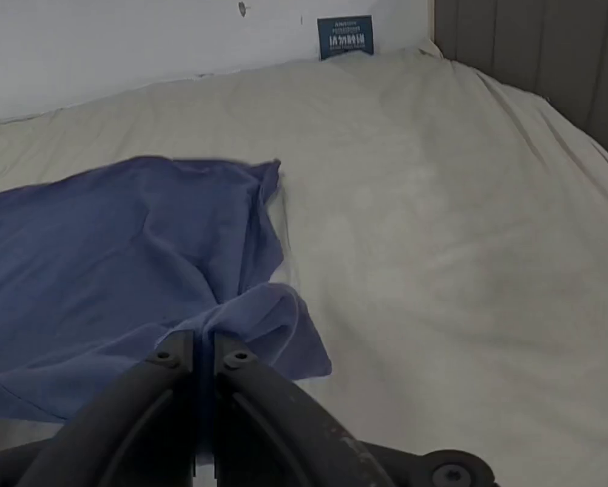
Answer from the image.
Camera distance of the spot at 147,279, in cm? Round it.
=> The depth is 32 cm.
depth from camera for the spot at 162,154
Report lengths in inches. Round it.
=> I'd estimate 21 in.
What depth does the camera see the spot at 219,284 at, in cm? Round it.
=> 32 cm from the camera.
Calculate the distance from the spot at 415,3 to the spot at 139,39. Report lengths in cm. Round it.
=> approx 91 cm
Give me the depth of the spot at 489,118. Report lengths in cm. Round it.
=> 54 cm or so.
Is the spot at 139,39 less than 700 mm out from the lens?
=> no
